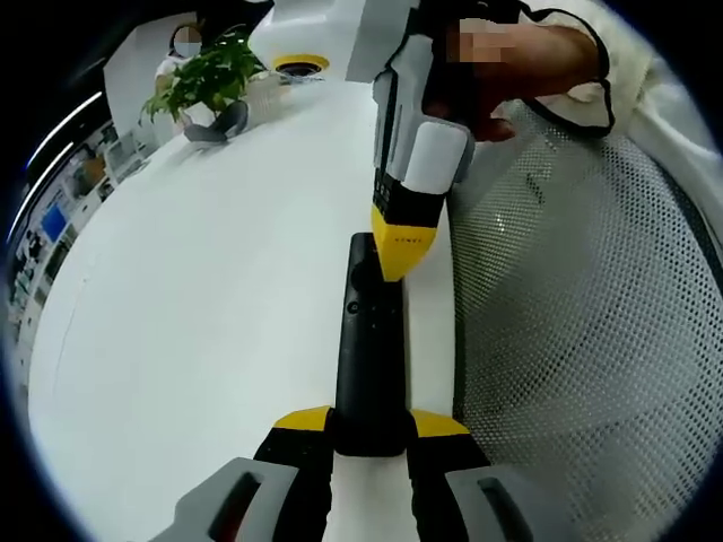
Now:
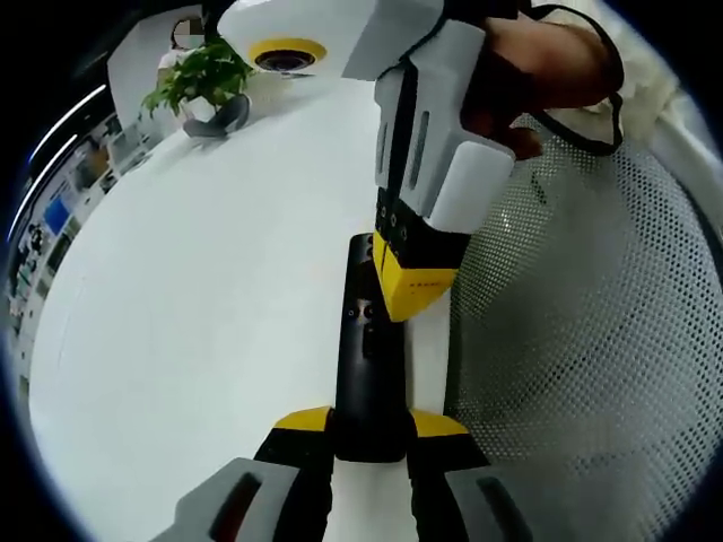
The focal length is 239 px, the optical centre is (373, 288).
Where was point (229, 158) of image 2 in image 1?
[231, 162]
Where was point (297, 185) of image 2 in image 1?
[301, 186]
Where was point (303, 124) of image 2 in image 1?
[303, 129]
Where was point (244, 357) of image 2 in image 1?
[255, 349]
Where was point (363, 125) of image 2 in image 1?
[362, 130]
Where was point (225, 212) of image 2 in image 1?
[230, 212]
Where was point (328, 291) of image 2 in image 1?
[337, 283]
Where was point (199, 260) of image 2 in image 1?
[205, 258]
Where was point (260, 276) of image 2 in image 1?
[269, 271]
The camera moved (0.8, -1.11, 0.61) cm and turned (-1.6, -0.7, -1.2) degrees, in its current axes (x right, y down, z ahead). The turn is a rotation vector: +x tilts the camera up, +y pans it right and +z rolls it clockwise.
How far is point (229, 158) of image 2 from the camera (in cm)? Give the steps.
In image 1: (231, 162)
Lens distortion: too large to triangulate
Estimated depth ≈ 30.4 cm
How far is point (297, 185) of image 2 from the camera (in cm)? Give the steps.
In image 1: (301, 186)
Lens distortion: too large to triangulate
Estimated depth ≈ 23.9 cm
